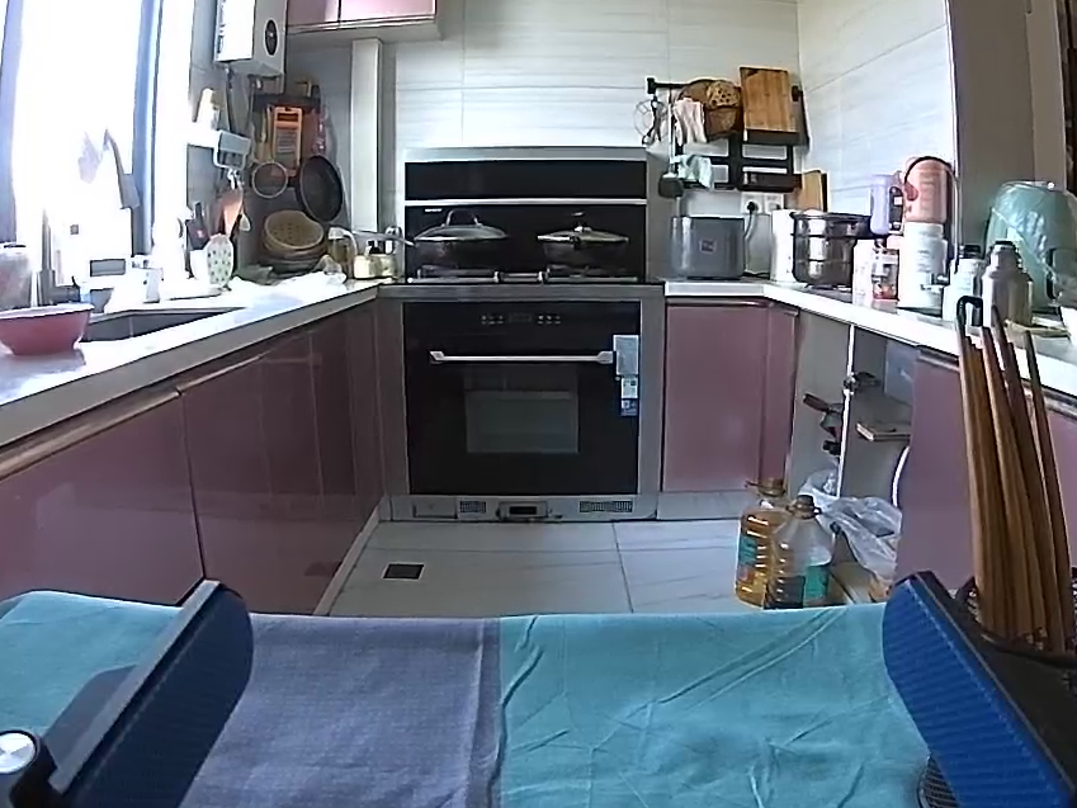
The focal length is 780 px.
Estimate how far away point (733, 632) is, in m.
0.409
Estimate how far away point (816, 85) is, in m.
2.724
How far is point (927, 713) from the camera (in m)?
0.093
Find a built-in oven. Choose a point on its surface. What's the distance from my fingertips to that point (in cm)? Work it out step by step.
Where the fingertips would meet: pixel (564, 566), depth ≈ 13.1 cm
Built-in oven: pixel (528, 398), depth ≈ 248.8 cm
Forward = object depth − fingertip depth = 248.8 − 13.1 = 235.7 cm
Right of the fingertips ≈ -12.0 cm
Down from the fingertips ≈ 8.2 cm
Straight-line distance = √(forward² + right² + down²) = √(235.7² + (-12.0)² + 8.2²) = 236.1 cm
